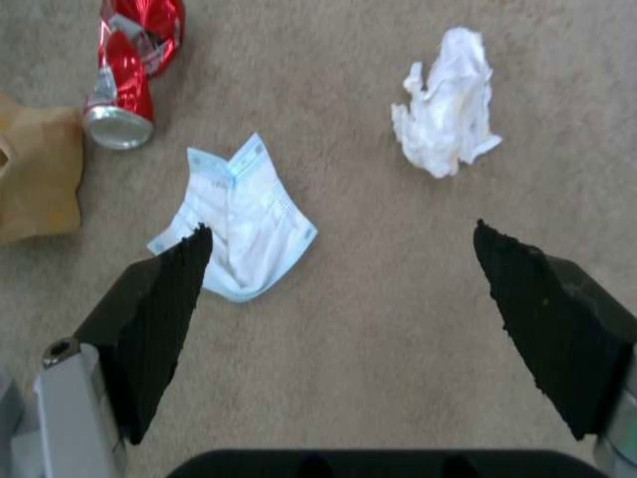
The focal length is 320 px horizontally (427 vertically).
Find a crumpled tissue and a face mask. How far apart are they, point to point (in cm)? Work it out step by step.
Crumpled tissue: at (447, 103), depth ≈ 27.5 cm
Face mask: at (239, 218), depth ≈ 27.2 cm
Difference in the image plane ≈ 19.1 cm
Depth difference = 27.5 - 27.2 = 0.3 cm
Total distance = sqrt(difference in the image plane^2 + depth difference^2) = sqrt(19.1^2 + 0.3^2) = 19.1 cm
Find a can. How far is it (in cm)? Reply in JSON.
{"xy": [133, 73], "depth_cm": 27.0}
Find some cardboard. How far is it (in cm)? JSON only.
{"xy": [37, 173], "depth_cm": 25.7}
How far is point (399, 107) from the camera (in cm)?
29.7
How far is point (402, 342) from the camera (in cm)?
26.7
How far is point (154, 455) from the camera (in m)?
0.260
